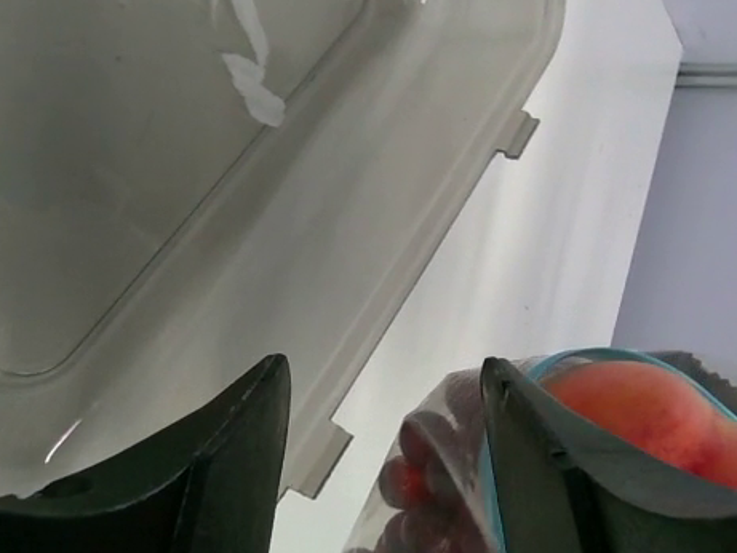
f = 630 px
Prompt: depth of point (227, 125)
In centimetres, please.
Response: ~31.8 centimetres

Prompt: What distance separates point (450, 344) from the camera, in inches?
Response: ~20.9 inches

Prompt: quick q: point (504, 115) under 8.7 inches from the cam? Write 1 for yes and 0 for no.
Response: 0

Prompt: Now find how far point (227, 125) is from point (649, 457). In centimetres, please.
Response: ~27.8 centimetres

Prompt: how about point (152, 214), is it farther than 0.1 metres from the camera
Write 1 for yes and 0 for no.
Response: 1

